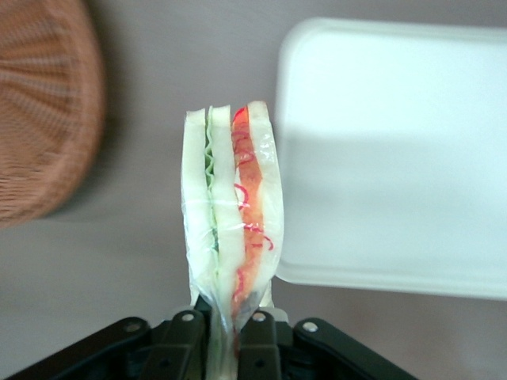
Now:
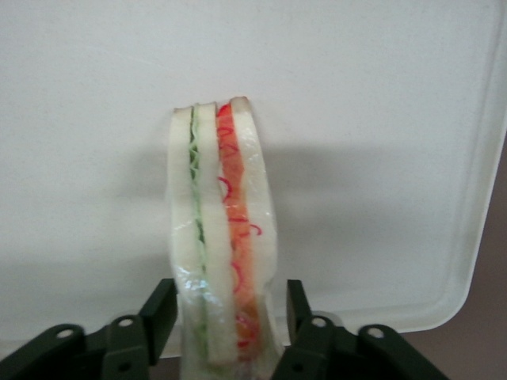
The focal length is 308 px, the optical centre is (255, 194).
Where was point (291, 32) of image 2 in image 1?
out of view
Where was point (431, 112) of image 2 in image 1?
out of view
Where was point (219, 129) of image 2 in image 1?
moved
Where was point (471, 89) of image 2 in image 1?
out of view
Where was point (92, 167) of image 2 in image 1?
[379, 167]
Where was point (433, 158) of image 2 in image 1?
out of view
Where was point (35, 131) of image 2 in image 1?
[355, 142]
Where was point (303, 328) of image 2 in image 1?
on the gripper
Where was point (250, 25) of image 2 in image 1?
out of view
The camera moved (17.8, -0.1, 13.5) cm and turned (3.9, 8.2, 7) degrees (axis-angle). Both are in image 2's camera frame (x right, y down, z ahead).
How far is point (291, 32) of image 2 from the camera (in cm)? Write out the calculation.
Same point in image 1: out of view, so can't triangulate
Estimated depth ≈ 18.4 cm
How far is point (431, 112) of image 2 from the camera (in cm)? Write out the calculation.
Same point in image 1: out of view, so can't triangulate
Estimated depth ≈ 21.0 cm
